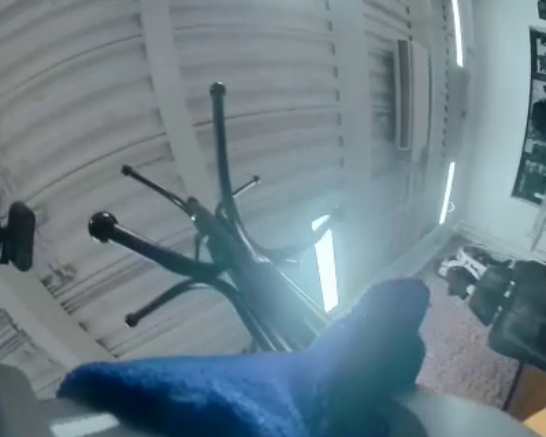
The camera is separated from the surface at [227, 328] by 227 cm.
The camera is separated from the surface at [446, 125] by 335 cm.
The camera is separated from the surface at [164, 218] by 168 cm.
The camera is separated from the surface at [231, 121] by 171 cm.
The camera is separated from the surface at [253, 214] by 207 cm.
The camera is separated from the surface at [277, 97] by 182 cm.
